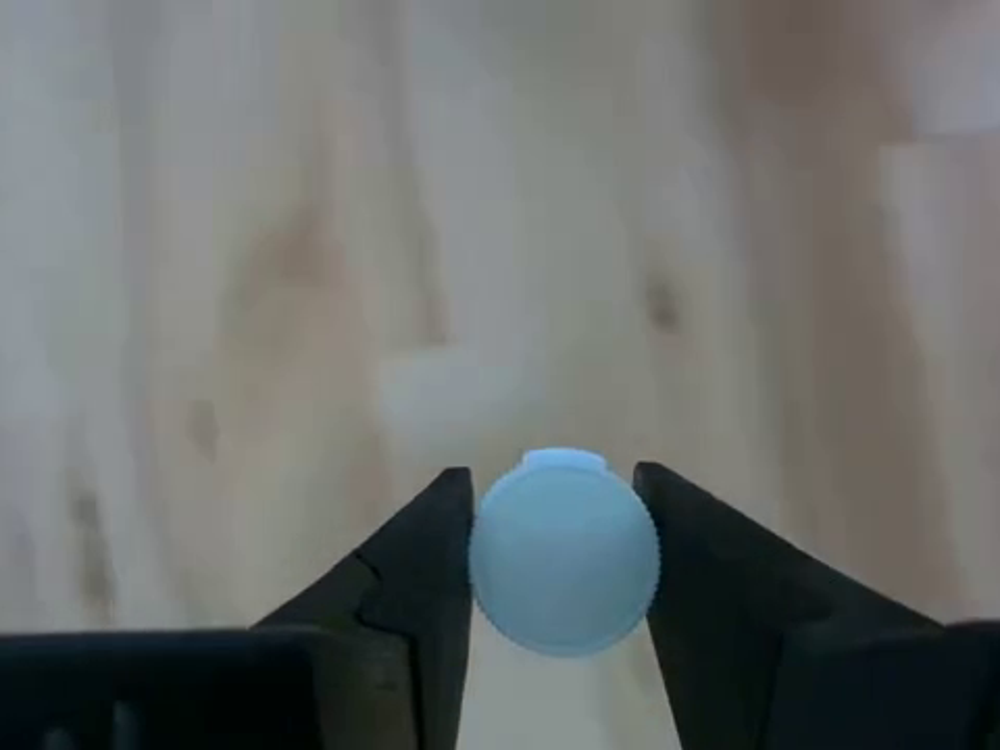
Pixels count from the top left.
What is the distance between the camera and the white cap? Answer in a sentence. The white cap appears at a camera distance of 0.09 m.
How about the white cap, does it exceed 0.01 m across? Yes
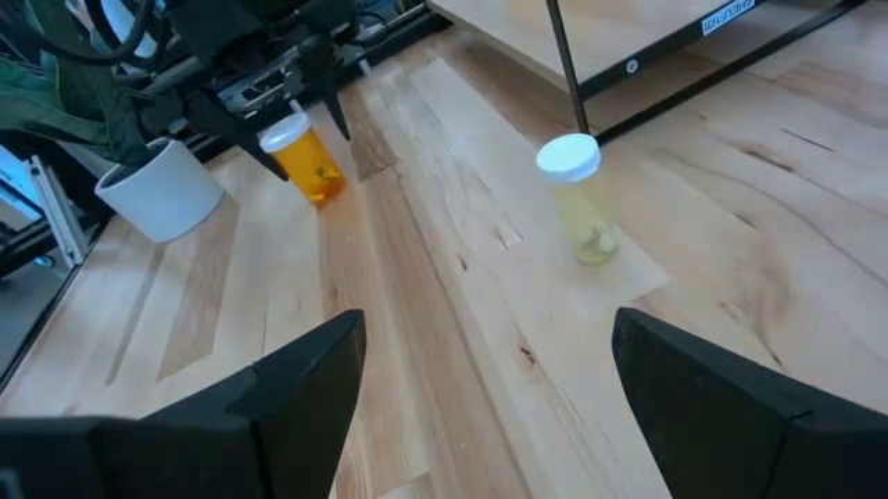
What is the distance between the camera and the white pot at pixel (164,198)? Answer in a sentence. The white pot at pixel (164,198) appears at a camera distance of 0.45 m.
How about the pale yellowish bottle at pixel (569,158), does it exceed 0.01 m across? Yes
